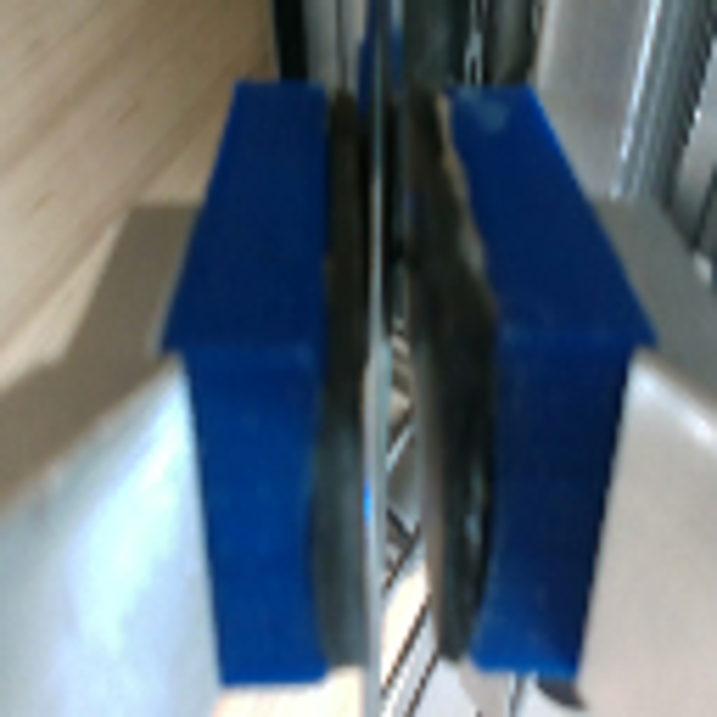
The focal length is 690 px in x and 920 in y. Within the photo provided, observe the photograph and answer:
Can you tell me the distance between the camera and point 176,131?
17.5 centimetres

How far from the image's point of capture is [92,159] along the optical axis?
0.16m

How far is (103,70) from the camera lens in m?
0.15

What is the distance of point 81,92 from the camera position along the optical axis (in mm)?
150

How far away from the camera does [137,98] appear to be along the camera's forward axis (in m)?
0.16

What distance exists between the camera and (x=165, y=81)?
0.551ft
